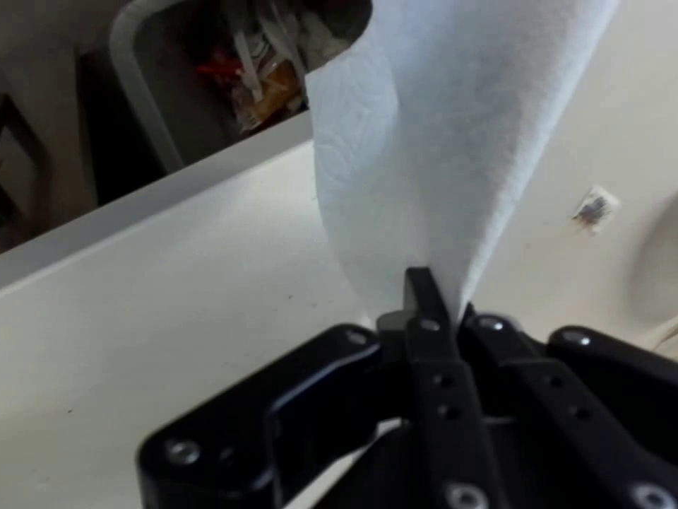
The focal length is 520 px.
Which is nearest the camera out of pixel x=377, y=112 and pixel x=606, y=177?
pixel x=377, y=112
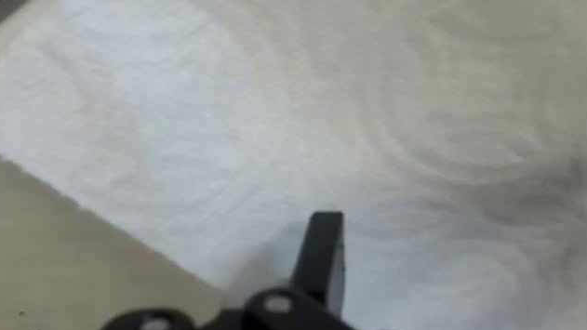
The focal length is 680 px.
Which is nearest the camera out of pixel x=326, y=307 and the paper at x=449, y=50?
pixel x=326, y=307
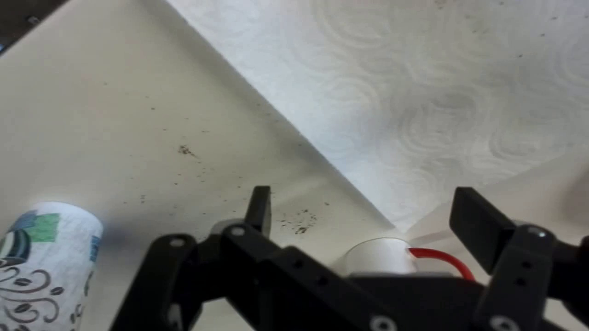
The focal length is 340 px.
Which is nearest the camera out of the paper cup at x=46, y=271 and pixel x=261, y=311?
pixel x=261, y=311
